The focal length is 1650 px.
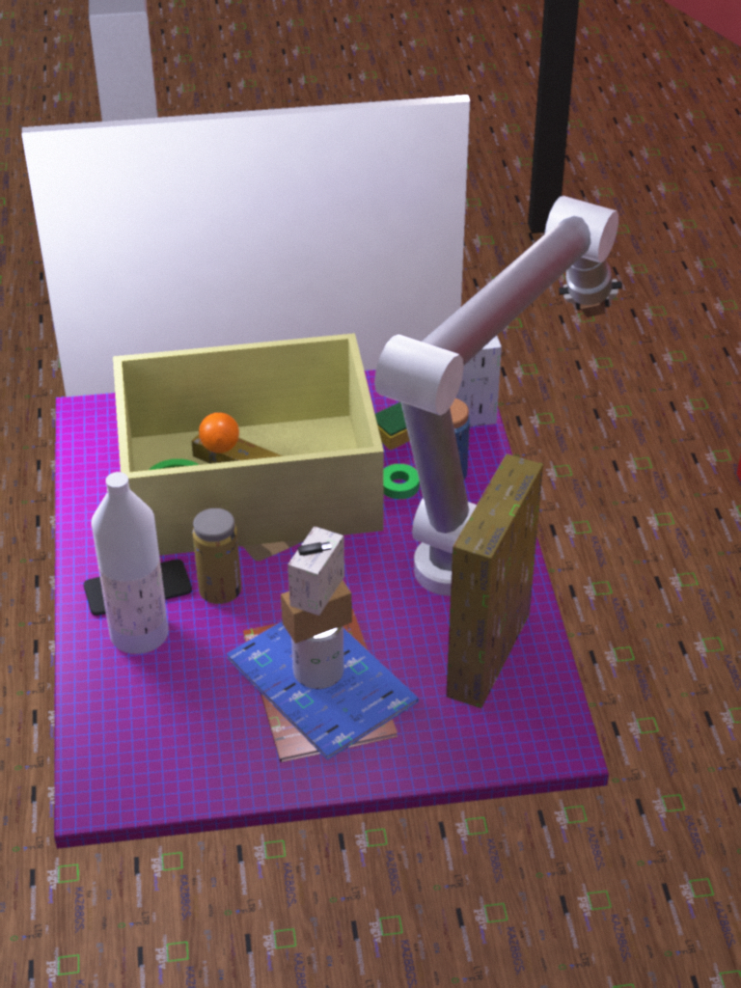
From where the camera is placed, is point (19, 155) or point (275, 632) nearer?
point (275, 632)

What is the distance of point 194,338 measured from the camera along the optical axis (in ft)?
10.454

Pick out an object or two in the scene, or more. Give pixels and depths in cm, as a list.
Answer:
- box (315,623): 228.2 cm

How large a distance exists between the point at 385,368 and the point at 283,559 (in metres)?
0.546

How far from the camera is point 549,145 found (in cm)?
459.1

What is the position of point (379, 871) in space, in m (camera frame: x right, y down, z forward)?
(0.018, 0.732, 3.193)

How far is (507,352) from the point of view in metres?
4.382

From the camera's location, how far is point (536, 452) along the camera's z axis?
13.409 feet

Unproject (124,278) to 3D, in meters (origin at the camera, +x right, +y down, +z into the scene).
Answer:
(-0.458, -0.402, 3.071)

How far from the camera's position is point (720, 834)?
3.255 metres

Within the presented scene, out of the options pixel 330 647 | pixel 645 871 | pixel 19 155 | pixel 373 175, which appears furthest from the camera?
pixel 19 155

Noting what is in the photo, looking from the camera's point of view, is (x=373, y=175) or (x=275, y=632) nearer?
(x=275, y=632)

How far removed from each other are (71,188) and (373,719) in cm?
117.6

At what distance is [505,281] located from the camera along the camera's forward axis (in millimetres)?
2347

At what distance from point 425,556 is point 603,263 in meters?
0.560

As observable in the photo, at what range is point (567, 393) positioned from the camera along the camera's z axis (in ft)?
13.968

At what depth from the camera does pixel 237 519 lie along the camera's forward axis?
8.445 feet

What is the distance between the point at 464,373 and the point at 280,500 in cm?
40.7
